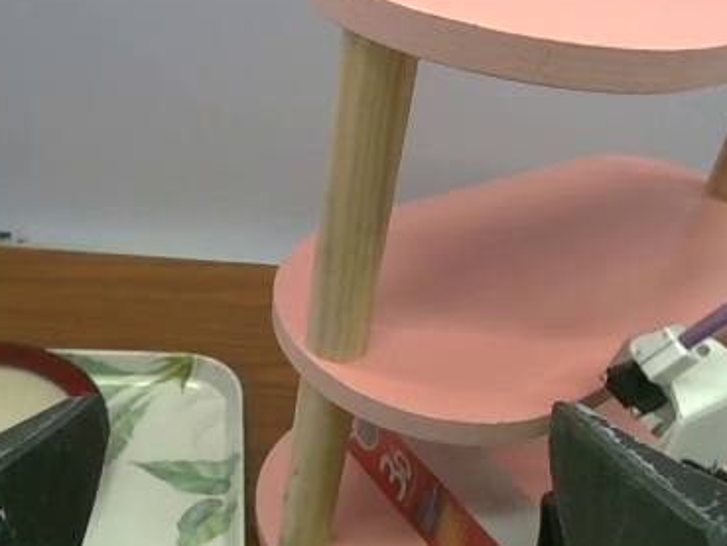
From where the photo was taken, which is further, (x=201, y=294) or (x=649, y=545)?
(x=201, y=294)

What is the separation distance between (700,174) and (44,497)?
22.81 inches

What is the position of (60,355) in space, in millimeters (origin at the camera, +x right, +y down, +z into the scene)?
(-226, 62, 570)

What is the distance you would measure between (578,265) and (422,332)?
127mm

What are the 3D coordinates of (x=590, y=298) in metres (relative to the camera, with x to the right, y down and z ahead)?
(0.127, 0.014, 0.429)

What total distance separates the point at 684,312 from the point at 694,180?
0.638ft

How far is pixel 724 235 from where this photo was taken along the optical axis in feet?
1.688

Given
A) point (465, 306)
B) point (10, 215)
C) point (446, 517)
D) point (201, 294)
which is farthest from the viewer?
point (10, 215)

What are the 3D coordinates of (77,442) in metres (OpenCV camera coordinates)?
(-0.050, 0.029, 0.132)

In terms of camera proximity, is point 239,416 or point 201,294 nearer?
point 239,416

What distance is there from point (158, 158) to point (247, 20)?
15.7cm

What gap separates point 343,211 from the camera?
0.314 metres

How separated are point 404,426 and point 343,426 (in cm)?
5.3

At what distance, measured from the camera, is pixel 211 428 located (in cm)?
56.1

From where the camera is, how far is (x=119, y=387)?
580 millimetres

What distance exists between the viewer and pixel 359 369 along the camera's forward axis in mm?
353

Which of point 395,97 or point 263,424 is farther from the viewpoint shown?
point 263,424

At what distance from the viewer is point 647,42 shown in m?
0.256

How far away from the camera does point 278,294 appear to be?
39.2cm

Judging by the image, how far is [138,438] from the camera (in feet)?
1.780

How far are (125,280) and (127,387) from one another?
0.489 feet

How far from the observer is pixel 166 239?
0.776 metres

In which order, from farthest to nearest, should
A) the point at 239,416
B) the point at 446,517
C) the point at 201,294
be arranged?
the point at 201,294 > the point at 239,416 > the point at 446,517
